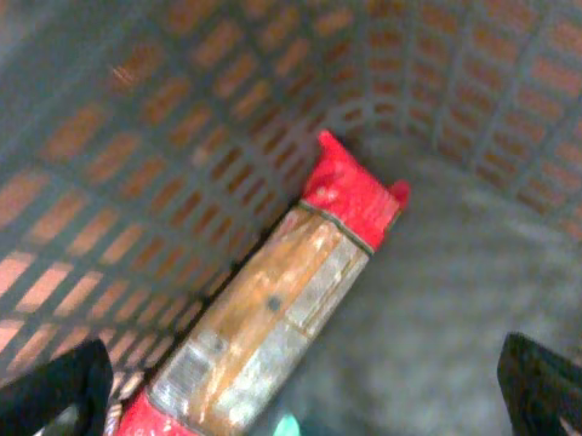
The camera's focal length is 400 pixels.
Say whether the point at x=314, y=400 is located less than 100 mm from the camera that shot this. Answer: No.
What's the range from the camera to the point at x=501, y=259? Report lengths in millimeters. Leave out the unit. Answer: 304
distance from camera to the point at x=183, y=233? Report lengths in millimeters. Leave out the unit. Answer: 249
